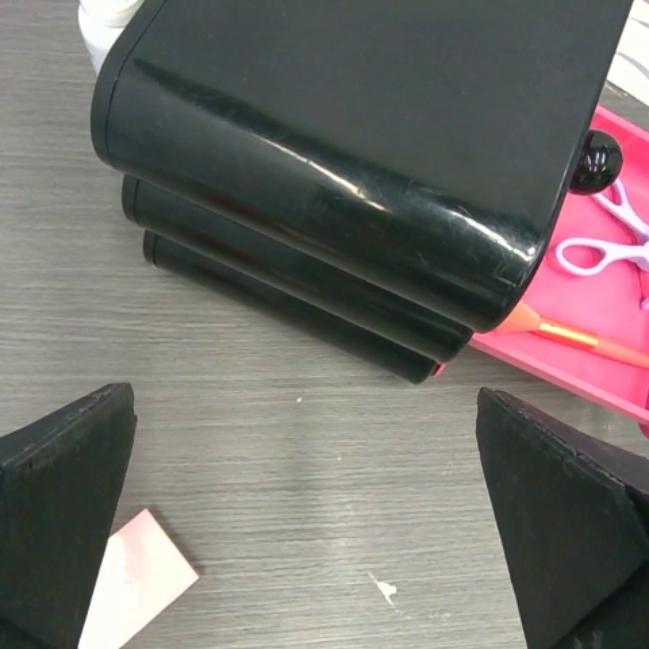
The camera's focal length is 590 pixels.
How far do I need to slide sideways to line up with the pink card? Use a full sentence.
The lateral shift required before the jaws line up with the pink card is 9.7 cm to the left.
What's the along-axis gap between the gripper tips and the pink card? Use a full sentence.
The forward distance from the fingertips along the gripper's axis to the pink card is 2.1 cm.
